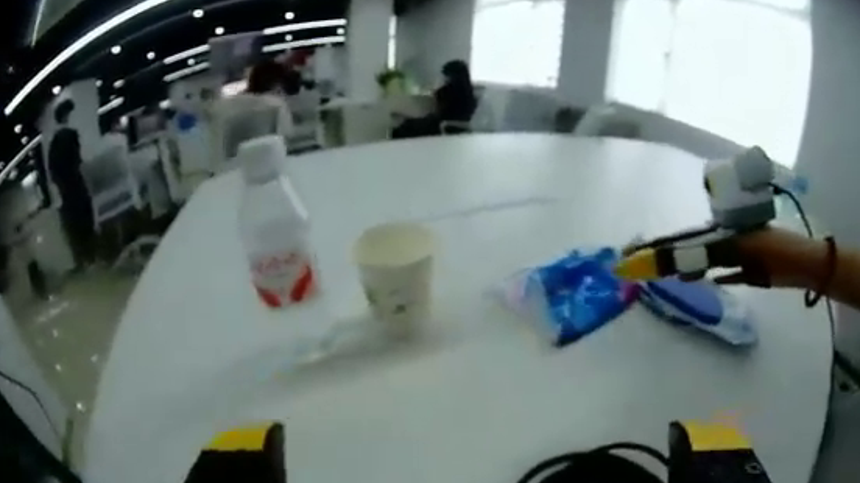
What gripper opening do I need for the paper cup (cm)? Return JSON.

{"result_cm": 5.5}

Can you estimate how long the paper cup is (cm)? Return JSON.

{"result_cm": 9.6}

